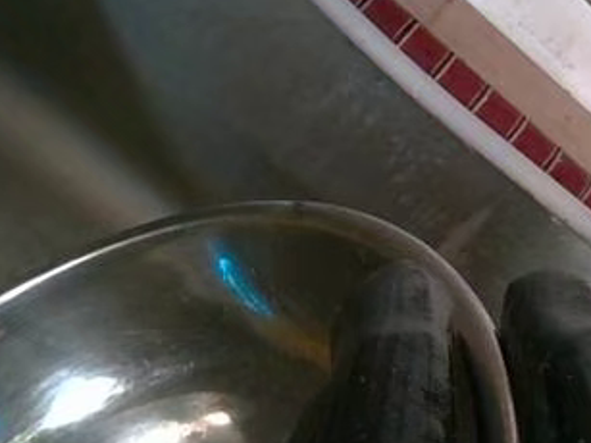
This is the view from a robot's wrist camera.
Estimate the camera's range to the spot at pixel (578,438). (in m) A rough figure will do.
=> 0.06
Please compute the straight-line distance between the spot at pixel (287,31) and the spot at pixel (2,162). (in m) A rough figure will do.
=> 0.14
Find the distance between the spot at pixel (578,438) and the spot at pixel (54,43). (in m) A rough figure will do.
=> 0.33
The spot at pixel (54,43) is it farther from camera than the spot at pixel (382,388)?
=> yes
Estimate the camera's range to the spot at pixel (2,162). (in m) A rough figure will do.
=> 0.36
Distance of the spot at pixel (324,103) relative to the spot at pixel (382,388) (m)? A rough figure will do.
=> 0.25
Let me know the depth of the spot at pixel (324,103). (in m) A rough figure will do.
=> 0.31
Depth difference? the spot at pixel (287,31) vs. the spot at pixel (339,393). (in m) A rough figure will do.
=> 0.23
